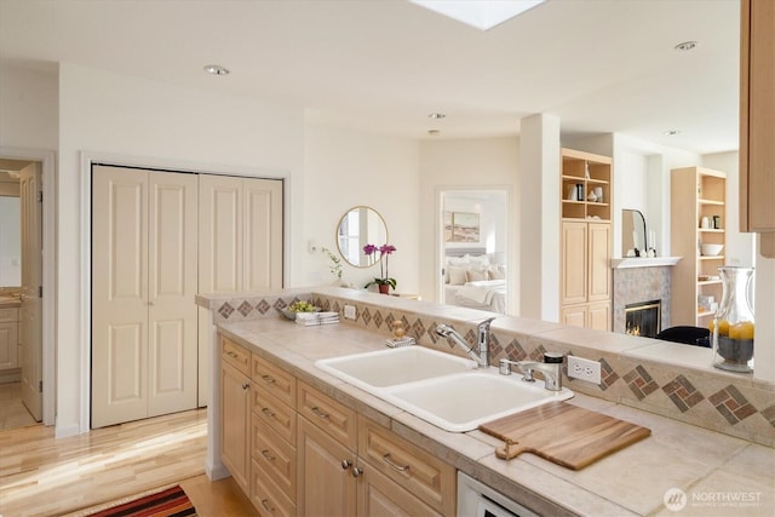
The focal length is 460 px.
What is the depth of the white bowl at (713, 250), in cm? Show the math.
Opposite edges: (701, 249), (723, 249)
Physical size ≈ 30.9 cm
Size in the image = 723 − 701 = 22 px
Depth = focal length × physical size ÷ size in the image = 460 × 30.9 ÷ 22 = 646.1 cm
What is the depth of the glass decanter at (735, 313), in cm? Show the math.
Opposite edges: (732, 266), (732, 372)
Physical size ≈ 27.3 cm
Size in the image = 372 − 266 = 106 px
Depth = focal length × physical size ÷ size in the image = 460 × 27.3 ÷ 106 = 118.5 cm
